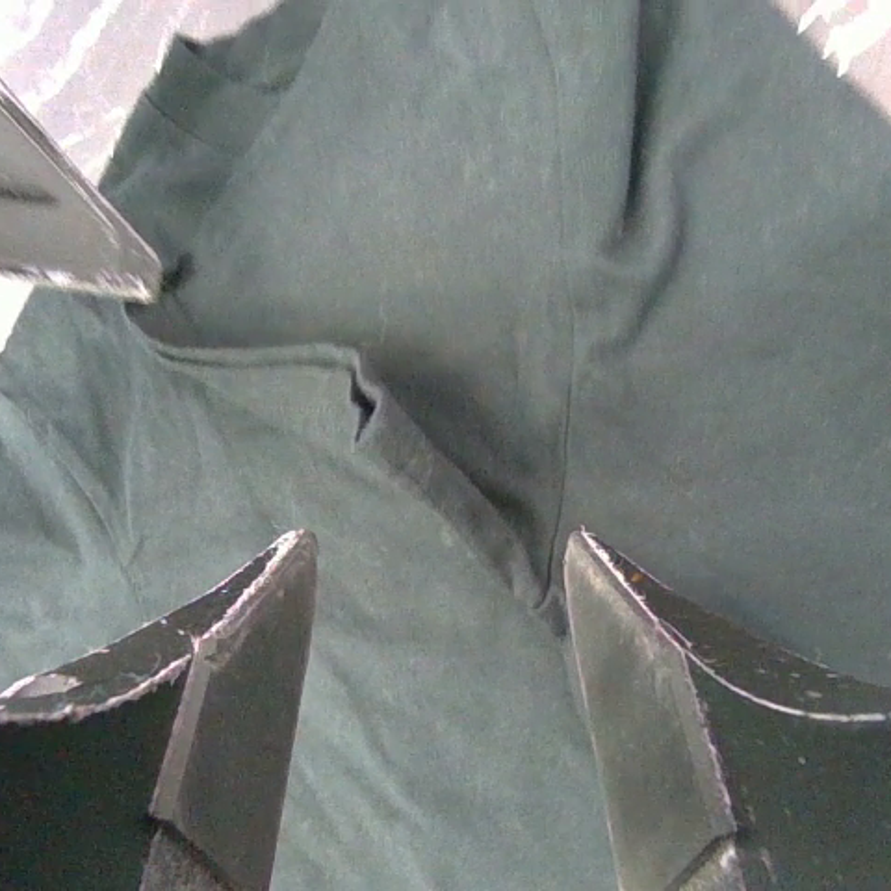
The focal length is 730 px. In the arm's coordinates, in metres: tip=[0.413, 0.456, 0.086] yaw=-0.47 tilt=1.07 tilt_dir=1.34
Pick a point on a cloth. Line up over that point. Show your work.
Cloth: at (537, 270)
Going straight down, the gripper lands at: (538, 550)
Offset right in the picture ≈ 0.003 m
Offset up in the picture ≈ 0.085 m
Picture right, in the arm's axes = (cos(yaw), sin(yaw)) = (cos(-0.47), sin(-0.47)) = (0.892, -0.453)
Picture up, in the arm's axes = (-sin(yaw), cos(yaw)) = (0.453, 0.892)
Move = offset right × picture right + offset up × picture up = 0.003 × (0.892, -0.453) + 0.085 × (0.453, 0.892) = (0.041, 0.074) m
Goal = tip + move = (0.413, 0.456) + (0.041, 0.074) = (0.454, 0.530) m
Distance to move = √(0.041² + 0.074²) = 0.085 m
Already lined up (within 0.02 m)? 0.085 ≥ 0.02, so no
